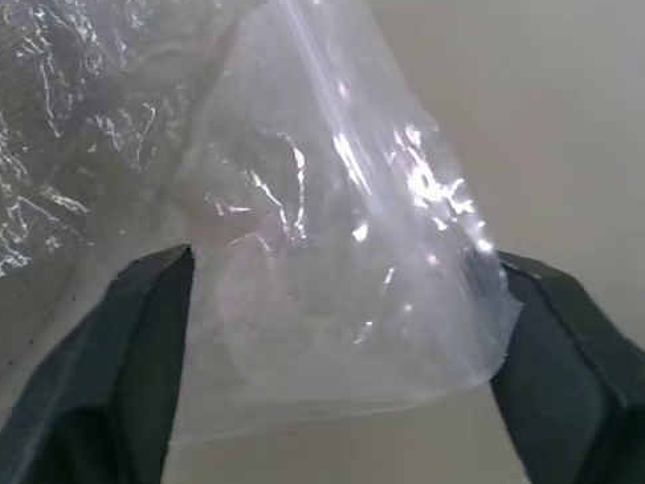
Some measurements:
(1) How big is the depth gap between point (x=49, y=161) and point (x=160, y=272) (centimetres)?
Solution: 2.6 centimeters.
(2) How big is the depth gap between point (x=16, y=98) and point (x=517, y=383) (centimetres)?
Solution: 2.5 centimeters.
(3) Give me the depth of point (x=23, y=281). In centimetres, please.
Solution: 9.7 centimeters.
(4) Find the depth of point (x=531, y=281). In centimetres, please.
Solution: 8.0 centimeters.
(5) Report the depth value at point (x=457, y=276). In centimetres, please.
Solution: 8.7 centimeters.
